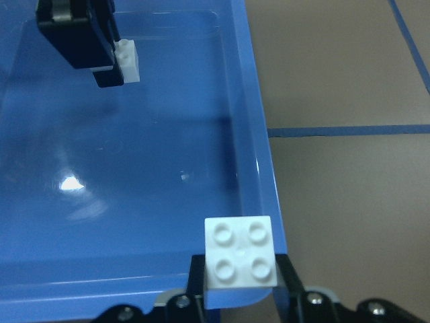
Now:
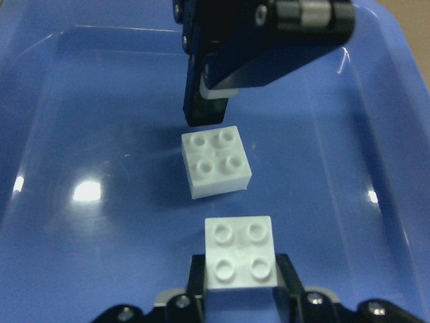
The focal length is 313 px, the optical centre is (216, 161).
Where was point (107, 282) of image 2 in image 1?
[56, 154]
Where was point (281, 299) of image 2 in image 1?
on the gripper
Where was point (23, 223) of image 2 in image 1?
[10, 128]
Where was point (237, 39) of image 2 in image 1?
moved
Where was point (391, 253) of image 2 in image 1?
[224, 134]
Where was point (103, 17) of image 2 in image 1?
hidden
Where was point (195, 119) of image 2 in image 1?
moved
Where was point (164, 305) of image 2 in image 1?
on the gripper
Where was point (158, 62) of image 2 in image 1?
hidden
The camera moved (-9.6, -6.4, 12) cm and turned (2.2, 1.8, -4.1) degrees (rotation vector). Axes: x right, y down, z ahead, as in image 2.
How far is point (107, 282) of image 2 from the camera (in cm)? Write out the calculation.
In image 1: (56, 154)
Lens distortion: small
Without the rotation = (56, 154) rotated by (-2.2, -1.8, 4.1) degrees = (44, 154)
Disparity in y = 154 - 282 = -128 px
Pixels from centre = 154 - 161 = -7 px
Depth = (focal length · move down - pixels from centre · move ahead) / disparity = (313 · (-6.4) - (-7) · 12) / (-128) = (-2003.2 - (-84)) / (-128) = -1919.2 / (-128) = 15.0 cm
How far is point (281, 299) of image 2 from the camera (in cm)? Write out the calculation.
In image 1: it moves with the camera, so can't triangulate
Depth ≈ 14.2 cm
